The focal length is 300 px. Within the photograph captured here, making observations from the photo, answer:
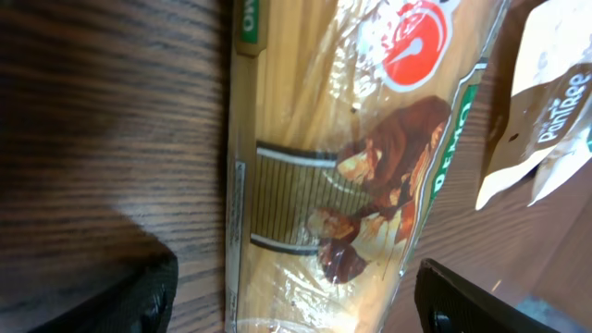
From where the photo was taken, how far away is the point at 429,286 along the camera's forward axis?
0.277 feet

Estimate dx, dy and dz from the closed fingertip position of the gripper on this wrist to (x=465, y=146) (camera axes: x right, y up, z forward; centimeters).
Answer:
(10.9, 4.7, 9.3)

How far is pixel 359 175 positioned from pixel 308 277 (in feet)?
0.118

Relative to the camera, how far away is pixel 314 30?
0.063m

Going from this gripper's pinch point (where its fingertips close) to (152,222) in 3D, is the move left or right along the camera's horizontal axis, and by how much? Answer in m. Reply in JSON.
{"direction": "left", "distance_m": 0.041}

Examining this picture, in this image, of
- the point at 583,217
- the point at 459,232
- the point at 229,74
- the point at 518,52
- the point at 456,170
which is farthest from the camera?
the point at 583,217

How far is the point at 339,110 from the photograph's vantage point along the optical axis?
0.072 m

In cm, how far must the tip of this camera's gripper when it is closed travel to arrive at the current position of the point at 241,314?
2.5

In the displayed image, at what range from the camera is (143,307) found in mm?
77

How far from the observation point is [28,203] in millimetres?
69

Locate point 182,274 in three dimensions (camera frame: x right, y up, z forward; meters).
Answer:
(-0.038, -0.037, 0.102)

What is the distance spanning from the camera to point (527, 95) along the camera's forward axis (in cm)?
17.3

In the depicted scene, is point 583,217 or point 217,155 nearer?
point 217,155

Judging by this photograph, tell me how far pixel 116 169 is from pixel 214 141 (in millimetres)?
27

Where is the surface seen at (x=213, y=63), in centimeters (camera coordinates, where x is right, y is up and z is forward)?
(-2.1, 2.7, 8.0)

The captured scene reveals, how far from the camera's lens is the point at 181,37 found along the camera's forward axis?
0.073 metres

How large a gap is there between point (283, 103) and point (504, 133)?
7.04 inches

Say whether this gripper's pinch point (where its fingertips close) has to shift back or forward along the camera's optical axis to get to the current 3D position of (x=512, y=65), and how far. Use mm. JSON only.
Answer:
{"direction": "forward", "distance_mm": 78}

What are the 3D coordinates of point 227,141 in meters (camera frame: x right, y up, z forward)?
(-0.020, 0.007, 0.092)

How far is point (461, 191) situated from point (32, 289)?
0.760ft

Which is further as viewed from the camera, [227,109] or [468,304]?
[227,109]

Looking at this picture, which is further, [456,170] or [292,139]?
[456,170]

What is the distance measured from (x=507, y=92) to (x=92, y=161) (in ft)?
0.714

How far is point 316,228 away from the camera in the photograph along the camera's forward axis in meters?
0.085

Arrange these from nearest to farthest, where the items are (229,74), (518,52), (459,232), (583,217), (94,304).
1. (94,304)
2. (229,74)
3. (518,52)
4. (459,232)
5. (583,217)

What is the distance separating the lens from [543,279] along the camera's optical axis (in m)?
0.689
